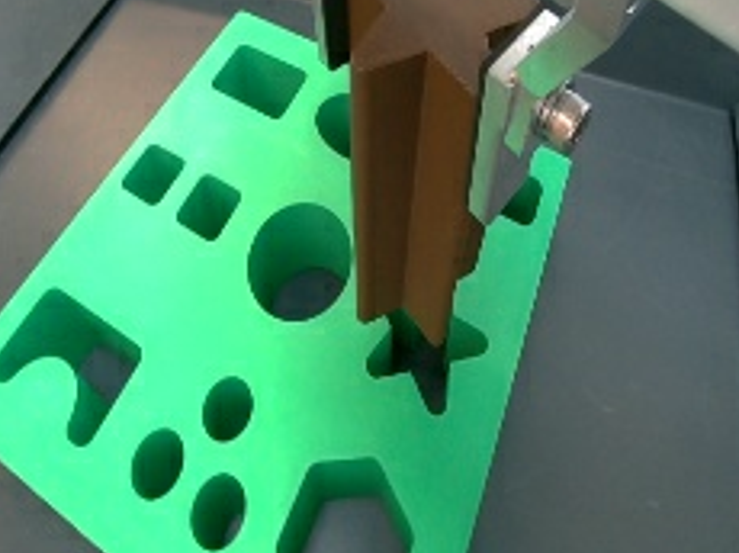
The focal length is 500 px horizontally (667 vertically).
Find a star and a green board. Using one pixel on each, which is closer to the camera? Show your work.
Star: at (422, 36), depth ≈ 13.1 cm
Green board: at (159, 377), depth ≈ 22.4 cm
Compare the depths: 13.1 < 22.4
Closer: star
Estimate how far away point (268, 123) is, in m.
0.294
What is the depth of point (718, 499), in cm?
24.9
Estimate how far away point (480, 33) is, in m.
0.132
